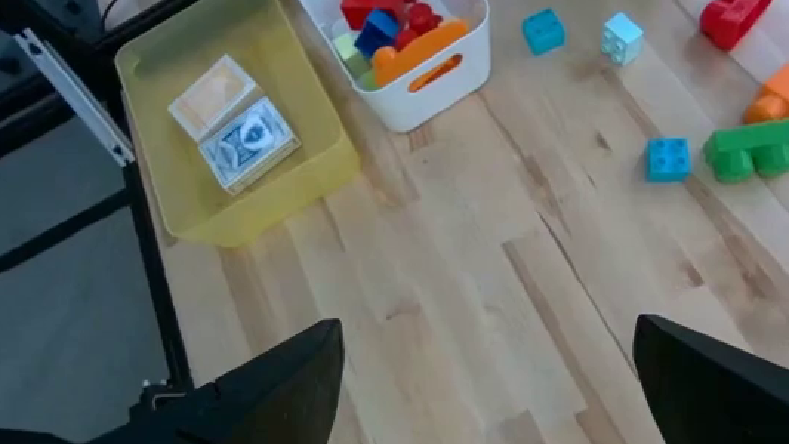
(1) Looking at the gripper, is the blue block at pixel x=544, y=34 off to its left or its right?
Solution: right
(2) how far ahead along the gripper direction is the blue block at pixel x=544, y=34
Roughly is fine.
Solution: 0.42 m
